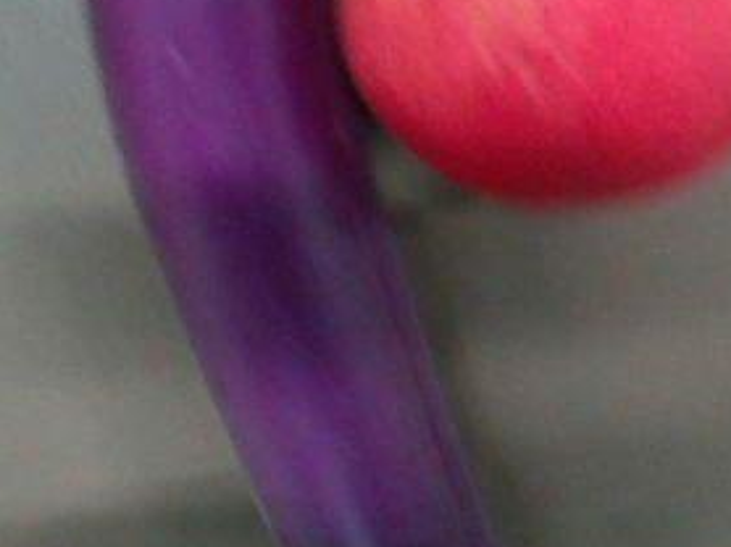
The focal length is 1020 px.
The point at (345,451) sits 18cm from the camera.
The point at (35,466) is at a depth of 20cm.
Looking through the camera, the point at (314,114) is about 17cm away.
Between the point at (679,516) and the point at (595,67), the one closer to the camera is the point at (595,67).
